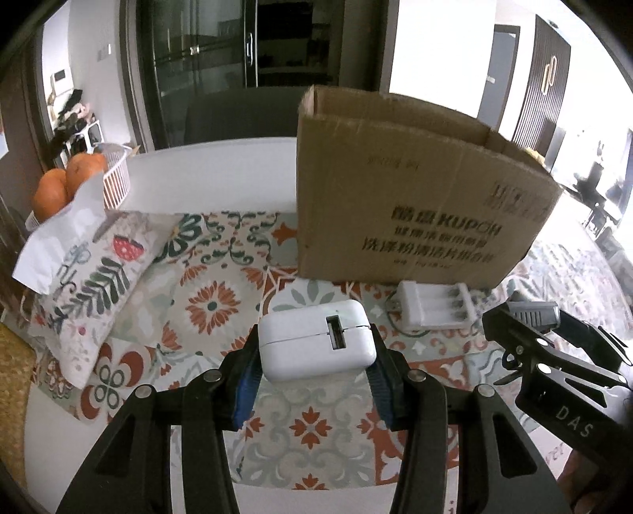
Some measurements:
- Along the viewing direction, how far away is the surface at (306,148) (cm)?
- 13.1 centimeters
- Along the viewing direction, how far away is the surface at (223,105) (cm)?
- 48.7 centimeters
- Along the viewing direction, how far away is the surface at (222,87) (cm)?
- 105.9 centimeters
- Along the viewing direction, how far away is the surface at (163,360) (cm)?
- 17.0 centimeters
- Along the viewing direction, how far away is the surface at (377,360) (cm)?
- 8.5 centimeters
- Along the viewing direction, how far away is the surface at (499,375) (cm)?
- 16.5 centimeters
